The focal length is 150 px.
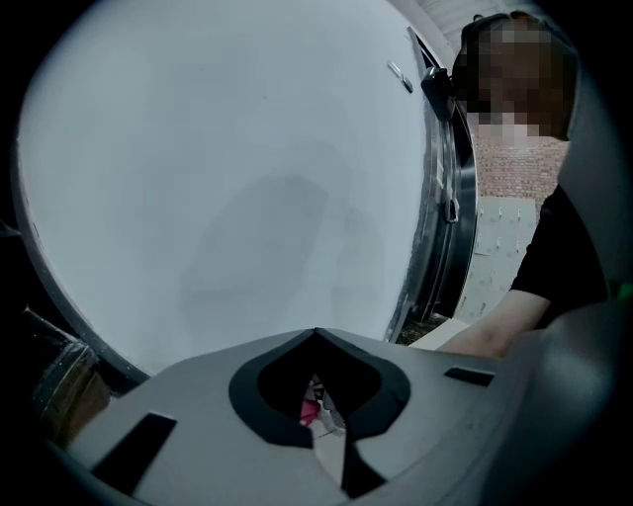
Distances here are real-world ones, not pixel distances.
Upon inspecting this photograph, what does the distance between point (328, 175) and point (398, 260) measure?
35.9 cm

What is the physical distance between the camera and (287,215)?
26.6cm

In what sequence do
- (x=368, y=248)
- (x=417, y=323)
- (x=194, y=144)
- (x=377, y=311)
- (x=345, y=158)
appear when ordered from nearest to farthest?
(x=194, y=144)
(x=345, y=158)
(x=368, y=248)
(x=377, y=311)
(x=417, y=323)

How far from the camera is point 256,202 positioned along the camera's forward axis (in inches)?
9.34

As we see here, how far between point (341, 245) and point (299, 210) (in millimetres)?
125

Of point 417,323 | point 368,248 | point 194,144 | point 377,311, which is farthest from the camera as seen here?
point 417,323

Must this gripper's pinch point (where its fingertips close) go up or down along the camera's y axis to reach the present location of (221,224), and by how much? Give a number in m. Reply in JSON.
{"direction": "up", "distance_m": 0.090}

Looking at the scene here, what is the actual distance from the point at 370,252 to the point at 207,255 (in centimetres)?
36.6

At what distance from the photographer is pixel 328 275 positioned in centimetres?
32.7

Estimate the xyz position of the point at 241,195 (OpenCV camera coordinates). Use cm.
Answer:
(-12.1, -8.7, 22.4)

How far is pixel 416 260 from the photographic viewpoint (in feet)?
1.68

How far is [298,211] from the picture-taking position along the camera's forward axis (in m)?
0.28

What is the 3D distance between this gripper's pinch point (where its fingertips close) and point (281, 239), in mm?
184

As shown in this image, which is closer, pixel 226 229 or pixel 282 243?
pixel 226 229

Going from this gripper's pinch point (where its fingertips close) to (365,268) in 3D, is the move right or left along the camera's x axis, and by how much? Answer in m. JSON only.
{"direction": "right", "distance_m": 0.125}

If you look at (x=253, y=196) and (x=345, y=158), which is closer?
(x=253, y=196)

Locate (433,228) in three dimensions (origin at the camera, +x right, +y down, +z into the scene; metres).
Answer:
(1.075, -0.175, 1.146)

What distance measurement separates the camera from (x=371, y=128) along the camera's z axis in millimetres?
344

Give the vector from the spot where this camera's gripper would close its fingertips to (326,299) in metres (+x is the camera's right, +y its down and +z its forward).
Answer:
(0.018, 0.068, 0.224)

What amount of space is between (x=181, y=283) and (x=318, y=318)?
0.944 ft

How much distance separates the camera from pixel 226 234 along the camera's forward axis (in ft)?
0.72

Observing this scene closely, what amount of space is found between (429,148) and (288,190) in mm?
702

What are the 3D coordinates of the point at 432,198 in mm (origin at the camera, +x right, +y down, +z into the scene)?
(491, -209, 514)

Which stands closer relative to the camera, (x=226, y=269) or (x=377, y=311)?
(x=226, y=269)

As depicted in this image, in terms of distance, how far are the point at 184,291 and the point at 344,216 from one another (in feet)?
1.12

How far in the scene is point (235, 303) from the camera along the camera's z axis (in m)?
0.24

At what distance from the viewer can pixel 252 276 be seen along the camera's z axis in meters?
0.25
